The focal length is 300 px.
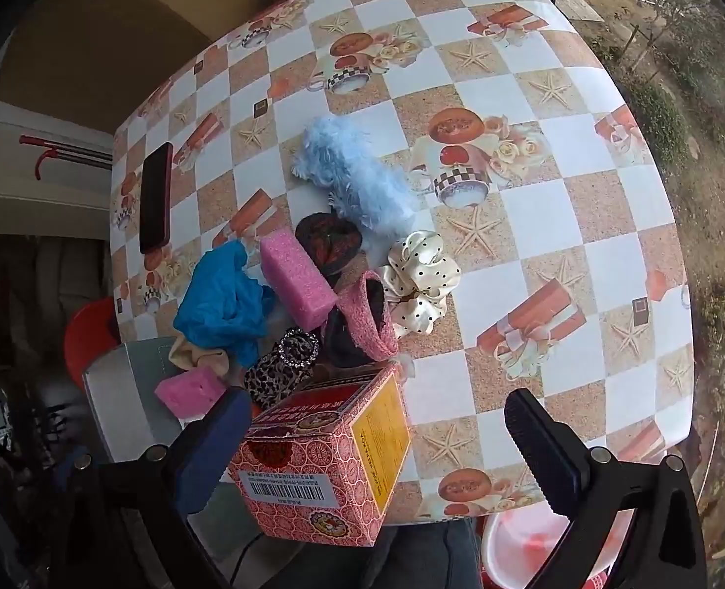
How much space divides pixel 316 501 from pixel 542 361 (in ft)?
0.70

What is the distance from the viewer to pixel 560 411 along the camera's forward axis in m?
0.22

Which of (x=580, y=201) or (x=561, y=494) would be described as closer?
(x=561, y=494)

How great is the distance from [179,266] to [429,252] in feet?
1.04

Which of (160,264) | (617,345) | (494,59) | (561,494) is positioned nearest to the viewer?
(561,494)

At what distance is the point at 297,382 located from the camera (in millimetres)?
234

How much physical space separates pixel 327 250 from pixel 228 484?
323mm

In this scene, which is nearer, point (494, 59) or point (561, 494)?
point (561, 494)

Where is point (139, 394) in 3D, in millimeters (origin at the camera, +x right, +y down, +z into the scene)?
(-237, 103, 245)

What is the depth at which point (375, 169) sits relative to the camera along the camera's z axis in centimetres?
22.7

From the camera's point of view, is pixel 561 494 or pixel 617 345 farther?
pixel 617 345

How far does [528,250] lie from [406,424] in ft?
0.60

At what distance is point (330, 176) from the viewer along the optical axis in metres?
0.25

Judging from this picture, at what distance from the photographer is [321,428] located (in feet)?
0.45

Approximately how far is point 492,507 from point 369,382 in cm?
20.0

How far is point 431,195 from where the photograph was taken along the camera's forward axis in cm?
25.3

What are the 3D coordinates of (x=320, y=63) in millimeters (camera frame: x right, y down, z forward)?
(-53, -272, 280)

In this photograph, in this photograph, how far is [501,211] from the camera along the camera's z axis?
0.772 feet

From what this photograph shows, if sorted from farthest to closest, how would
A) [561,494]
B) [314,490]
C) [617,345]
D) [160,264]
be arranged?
[160,264] > [617,345] > [314,490] > [561,494]

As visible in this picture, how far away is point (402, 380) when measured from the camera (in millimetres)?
266

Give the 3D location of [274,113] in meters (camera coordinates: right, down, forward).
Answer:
(-0.104, -0.210, 0.298)

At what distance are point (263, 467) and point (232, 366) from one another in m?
0.17

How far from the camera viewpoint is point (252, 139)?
30.7cm
